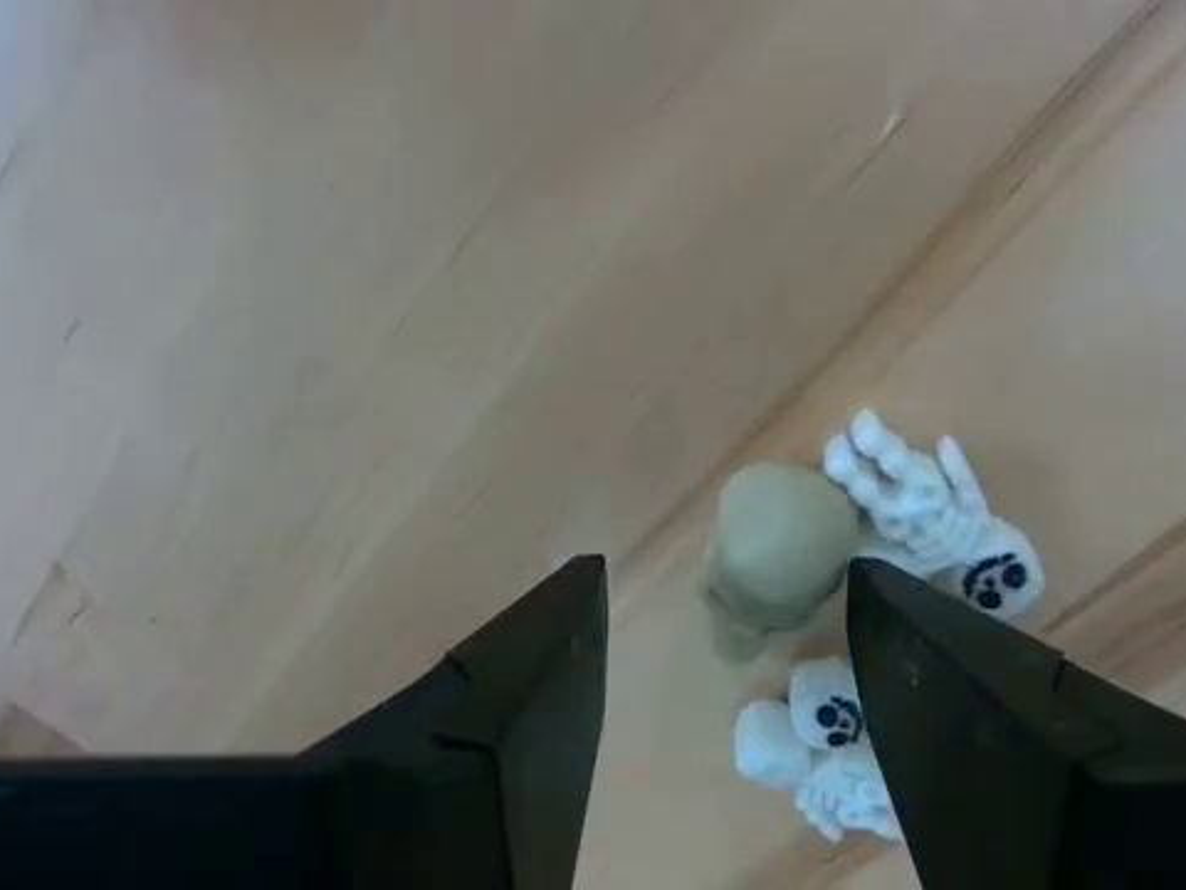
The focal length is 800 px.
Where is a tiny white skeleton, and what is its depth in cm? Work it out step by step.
Position in the image: (915, 493)
Endpoints: (823, 459), (1037, 556)
Size in the image = √((1037 − 823)² + (556 − 459)²) = 235 px
Physical size ≈ 3.1 cm
Depth = focal length × physical size / size in the image = 800 × 3.1 / 235 = 10.6 cm
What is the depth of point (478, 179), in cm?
11.0
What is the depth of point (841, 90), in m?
0.10
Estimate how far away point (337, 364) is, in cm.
12.3
